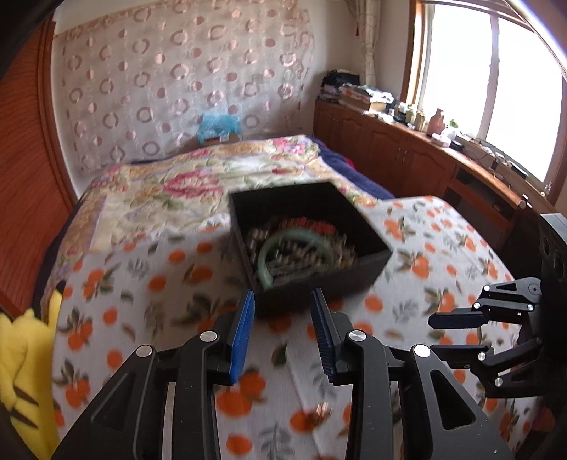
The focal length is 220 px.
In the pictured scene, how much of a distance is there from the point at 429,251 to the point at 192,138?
195.3cm

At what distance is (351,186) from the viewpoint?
959 mm

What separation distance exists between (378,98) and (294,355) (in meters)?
1.826

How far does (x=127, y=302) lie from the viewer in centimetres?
17.8

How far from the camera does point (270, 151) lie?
1205 mm

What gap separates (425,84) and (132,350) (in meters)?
2.292

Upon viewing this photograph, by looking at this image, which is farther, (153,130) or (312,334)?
(153,130)

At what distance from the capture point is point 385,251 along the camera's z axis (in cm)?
18.5

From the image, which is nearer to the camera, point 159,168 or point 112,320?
point 112,320

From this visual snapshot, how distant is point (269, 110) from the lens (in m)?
1.748

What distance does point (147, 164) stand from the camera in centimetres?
103.1

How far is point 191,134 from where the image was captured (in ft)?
5.363

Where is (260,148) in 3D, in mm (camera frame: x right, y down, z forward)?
(-136, -547, 1204)

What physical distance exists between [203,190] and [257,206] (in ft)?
2.338

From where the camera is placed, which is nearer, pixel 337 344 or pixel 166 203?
pixel 337 344

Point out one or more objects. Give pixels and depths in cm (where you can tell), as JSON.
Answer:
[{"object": "green bangle", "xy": [264, 258]}, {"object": "floral bedspread", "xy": [177, 184], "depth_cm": 90.5}, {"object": "orange-print cloth", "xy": [142, 283], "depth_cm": 19.6}, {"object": "black open box", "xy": [319, 283]}, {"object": "yellow plush toy", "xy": [21, 354]}]

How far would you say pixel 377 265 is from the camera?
0.181 m

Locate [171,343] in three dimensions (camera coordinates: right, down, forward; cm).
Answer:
(-9.8, 9.0, 15.8)
